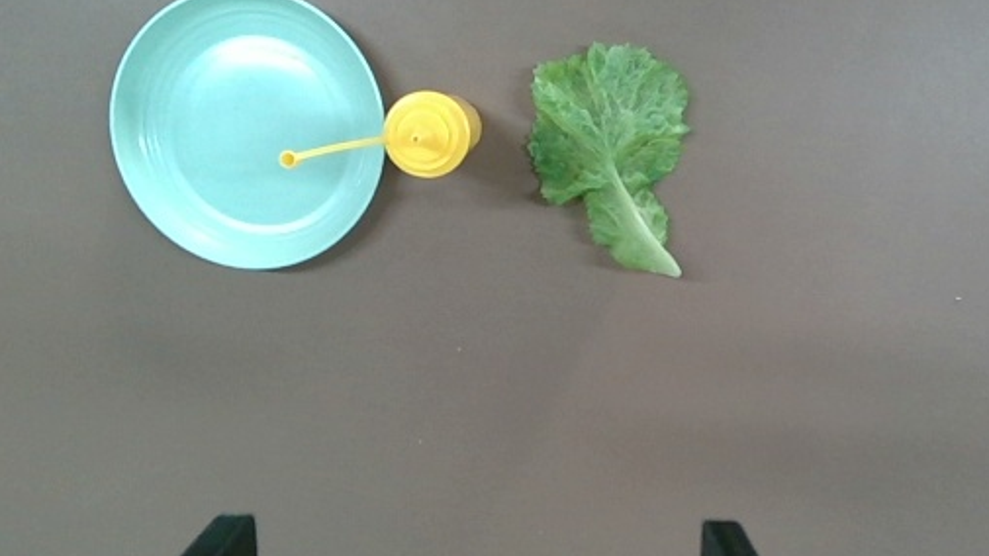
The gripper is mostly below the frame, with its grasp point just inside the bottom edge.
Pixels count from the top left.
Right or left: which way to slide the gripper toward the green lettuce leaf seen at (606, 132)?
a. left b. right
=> b. right
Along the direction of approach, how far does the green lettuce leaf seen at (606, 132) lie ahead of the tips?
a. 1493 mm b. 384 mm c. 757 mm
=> b. 384 mm
